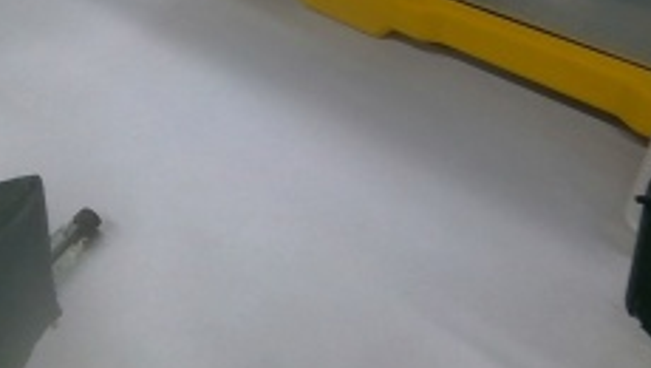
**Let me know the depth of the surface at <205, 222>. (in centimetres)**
20.1

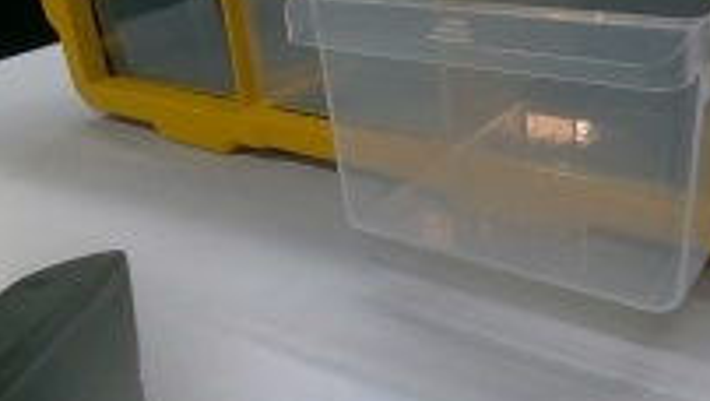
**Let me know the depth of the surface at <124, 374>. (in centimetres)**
8.9

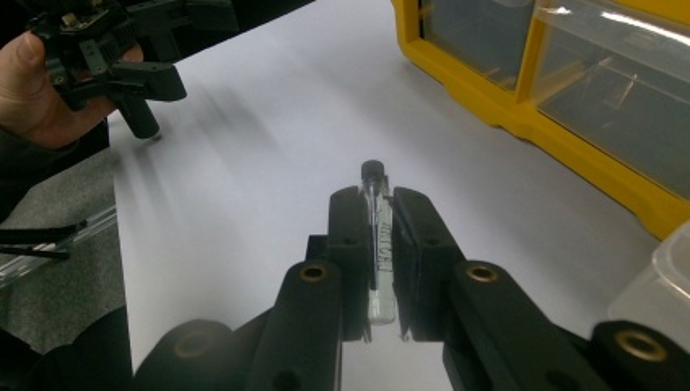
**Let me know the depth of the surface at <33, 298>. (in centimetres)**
116.7

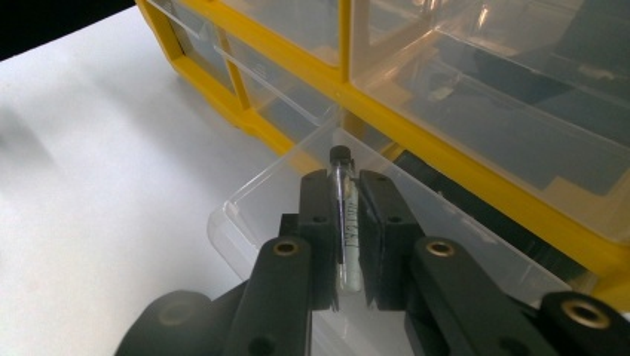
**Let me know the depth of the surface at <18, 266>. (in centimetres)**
24.1

